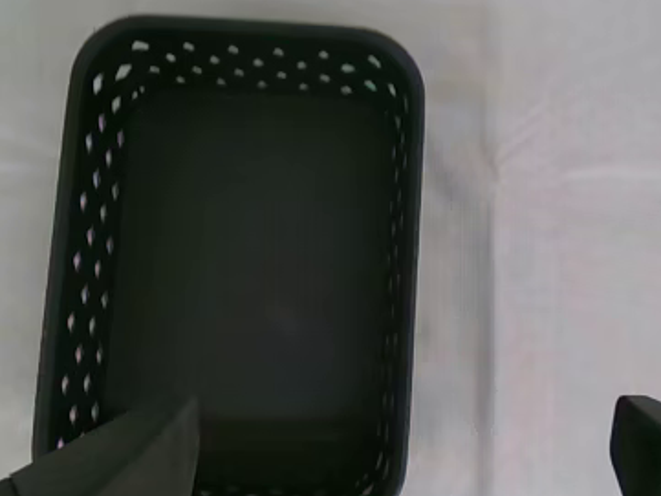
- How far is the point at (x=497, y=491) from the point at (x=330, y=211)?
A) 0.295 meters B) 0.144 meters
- B) 0.144 meters
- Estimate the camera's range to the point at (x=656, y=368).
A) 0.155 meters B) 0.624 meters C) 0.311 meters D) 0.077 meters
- C) 0.311 meters
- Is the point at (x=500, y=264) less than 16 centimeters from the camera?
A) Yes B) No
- B) No
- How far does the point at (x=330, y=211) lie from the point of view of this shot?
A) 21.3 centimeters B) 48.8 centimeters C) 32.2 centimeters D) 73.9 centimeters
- C) 32.2 centimeters
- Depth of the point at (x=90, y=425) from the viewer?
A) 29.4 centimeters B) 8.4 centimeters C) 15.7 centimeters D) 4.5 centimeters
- A) 29.4 centimeters
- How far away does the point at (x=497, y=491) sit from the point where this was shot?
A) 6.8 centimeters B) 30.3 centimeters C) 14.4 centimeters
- B) 30.3 centimeters
